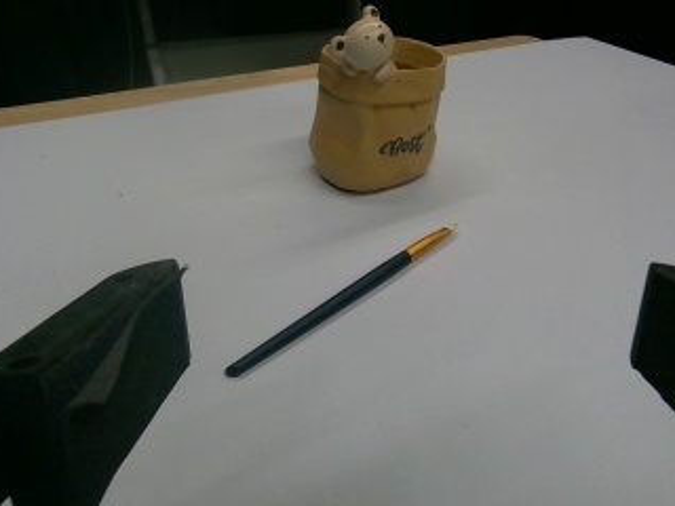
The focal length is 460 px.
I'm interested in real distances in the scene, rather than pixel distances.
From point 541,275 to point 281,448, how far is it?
0.159 meters

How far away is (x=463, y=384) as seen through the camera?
185 mm

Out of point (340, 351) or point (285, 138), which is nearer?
point (340, 351)

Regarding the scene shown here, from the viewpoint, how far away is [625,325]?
21.2 centimetres

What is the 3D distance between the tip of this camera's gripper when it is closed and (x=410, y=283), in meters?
0.121

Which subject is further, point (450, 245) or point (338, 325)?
point (450, 245)

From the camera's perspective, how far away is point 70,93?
1.553m

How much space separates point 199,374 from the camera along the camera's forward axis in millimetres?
188

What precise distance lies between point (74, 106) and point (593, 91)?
0.510m

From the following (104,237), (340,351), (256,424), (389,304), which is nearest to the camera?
(256,424)

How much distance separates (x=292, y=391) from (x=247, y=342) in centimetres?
3.2

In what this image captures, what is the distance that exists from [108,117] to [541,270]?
0.345 meters

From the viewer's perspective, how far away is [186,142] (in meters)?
0.347

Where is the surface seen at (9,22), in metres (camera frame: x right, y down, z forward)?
(-0.950, -0.672, 1.387)

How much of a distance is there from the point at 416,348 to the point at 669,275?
128 mm

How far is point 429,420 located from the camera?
17.2 centimetres

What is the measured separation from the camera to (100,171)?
1.018 feet

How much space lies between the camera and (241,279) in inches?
9.15

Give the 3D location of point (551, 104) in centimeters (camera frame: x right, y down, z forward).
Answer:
(20.7, -14.4, 42.9)

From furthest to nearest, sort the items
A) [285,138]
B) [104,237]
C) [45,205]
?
[285,138], [45,205], [104,237]

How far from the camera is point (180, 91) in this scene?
0.473 metres

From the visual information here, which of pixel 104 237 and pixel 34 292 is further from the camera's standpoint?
pixel 104 237

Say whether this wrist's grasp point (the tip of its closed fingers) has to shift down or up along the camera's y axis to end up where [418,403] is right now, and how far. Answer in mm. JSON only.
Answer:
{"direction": "down", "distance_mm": 52}

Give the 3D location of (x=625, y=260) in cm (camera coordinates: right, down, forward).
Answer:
(16.3, 0.4, 24.9)

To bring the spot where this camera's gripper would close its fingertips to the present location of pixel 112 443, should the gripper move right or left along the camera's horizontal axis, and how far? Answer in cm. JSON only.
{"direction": "left", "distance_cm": 4.9}

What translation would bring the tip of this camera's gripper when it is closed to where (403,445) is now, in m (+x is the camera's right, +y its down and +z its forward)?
(0.008, 0.063, 0.052)

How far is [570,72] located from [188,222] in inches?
18.28
